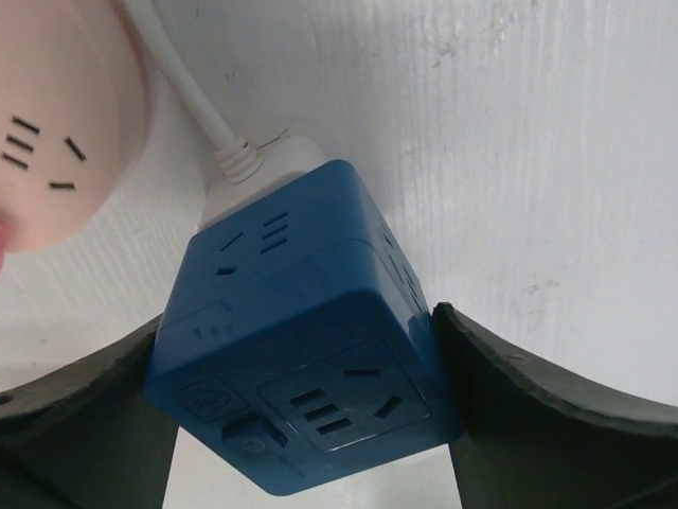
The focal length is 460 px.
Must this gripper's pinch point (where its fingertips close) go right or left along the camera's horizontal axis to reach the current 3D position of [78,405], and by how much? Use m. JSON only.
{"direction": "left", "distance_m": 0.033}

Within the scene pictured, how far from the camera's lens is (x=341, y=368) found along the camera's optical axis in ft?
0.327

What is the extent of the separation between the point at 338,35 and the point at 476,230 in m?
0.095

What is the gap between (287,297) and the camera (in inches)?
3.79

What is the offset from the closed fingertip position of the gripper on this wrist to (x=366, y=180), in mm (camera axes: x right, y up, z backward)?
(20, 46, -28)

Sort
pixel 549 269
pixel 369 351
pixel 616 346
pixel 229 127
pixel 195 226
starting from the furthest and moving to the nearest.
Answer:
pixel 616 346 → pixel 549 269 → pixel 195 226 → pixel 229 127 → pixel 369 351

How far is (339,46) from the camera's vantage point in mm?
151

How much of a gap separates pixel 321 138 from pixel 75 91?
0.262ft

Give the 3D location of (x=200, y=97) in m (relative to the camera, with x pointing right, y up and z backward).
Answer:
(-0.047, 0.053, -0.150)

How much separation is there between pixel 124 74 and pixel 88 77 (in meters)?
0.014

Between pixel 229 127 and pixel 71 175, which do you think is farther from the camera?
pixel 229 127

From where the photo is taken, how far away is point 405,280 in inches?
5.14

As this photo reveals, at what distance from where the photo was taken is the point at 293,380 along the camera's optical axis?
0.100 meters

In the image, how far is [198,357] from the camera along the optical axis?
0.310 feet

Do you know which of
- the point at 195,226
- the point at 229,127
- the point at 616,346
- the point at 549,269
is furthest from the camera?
the point at 616,346

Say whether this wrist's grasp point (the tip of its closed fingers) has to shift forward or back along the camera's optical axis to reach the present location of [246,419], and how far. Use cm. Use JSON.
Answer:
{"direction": "back", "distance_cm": 4.3}

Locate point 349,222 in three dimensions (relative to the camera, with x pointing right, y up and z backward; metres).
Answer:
(0.002, 0.008, -0.110)

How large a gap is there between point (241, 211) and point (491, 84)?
0.098 m

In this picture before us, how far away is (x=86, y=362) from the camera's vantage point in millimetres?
92

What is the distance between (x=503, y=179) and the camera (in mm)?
183

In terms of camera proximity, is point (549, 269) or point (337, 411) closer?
point (337, 411)

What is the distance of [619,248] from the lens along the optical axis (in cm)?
20.7

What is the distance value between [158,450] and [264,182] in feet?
0.273

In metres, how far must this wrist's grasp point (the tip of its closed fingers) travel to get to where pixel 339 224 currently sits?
0.047

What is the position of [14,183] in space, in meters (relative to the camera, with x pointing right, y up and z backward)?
(-0.100, 0.022, -0.134)

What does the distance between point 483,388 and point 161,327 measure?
2.98 inches

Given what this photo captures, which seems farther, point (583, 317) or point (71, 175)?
point (583, 317)
